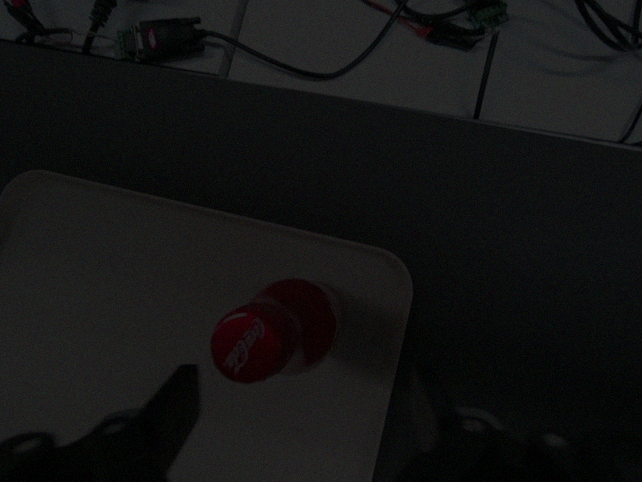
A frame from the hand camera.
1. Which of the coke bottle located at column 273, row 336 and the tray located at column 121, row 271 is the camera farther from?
The tray.
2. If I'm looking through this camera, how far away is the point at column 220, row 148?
34.9 cm.
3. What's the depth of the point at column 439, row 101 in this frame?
35.3 cm.
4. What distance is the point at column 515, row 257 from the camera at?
31.5 cm.
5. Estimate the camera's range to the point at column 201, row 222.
34.0 cm.
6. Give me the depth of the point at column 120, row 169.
35.4 cm.
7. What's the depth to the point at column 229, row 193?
34.3 cm.
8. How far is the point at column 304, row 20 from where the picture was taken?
37.1 cm.
